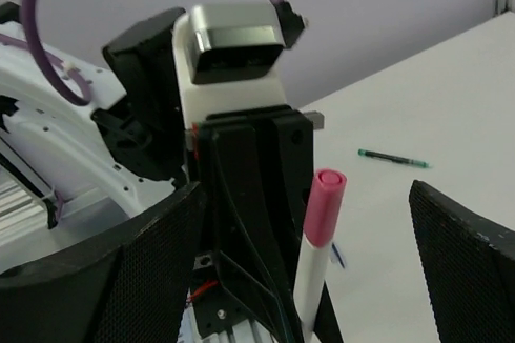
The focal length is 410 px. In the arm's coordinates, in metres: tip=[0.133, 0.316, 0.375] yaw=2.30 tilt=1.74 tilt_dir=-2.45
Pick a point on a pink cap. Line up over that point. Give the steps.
Pink cap: pixel (329, 182)
Where the gripper would land: (312, 213)
Offset right in the image ≈ 0.009 m
Offset up in the image ≈ 0.004 m
Image right, in the arm's axes = (cos(yaw), sin(yaw)) = (cos(2.30), sin(2.30)) = (-0.666, 0.746)
Image up, in the arm's axes = (-sin(yaw), cos(yaw)) = (-0.746, -0.666)
Move = offset right * image right + offset up * image up = 0.009 * (-0.666, 0.746) + 0.004 * (-0.746, -0.666) = (-0.009, 0.004) m
New position = tip + move = (0.133, 0.316) + (-0.009, 0.004) = (0.124, 0.320) m
Length of the move = sqrt((-0.009)^2 + 0.004^2) = 0.010 m
Lined up already (within 0.02 m)? 0.010 < 0.02, so yes
